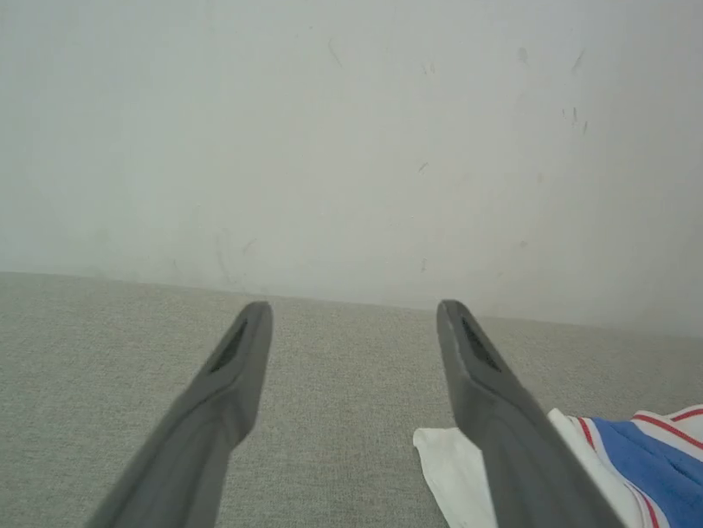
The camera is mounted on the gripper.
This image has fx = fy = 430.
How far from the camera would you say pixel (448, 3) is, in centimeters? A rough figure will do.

42cm

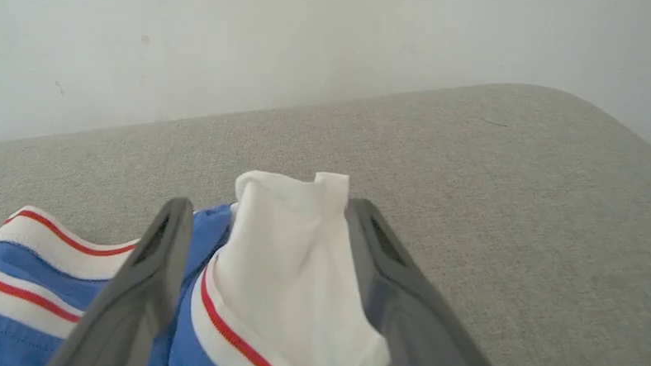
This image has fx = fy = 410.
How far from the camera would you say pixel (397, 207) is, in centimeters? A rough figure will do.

27cm

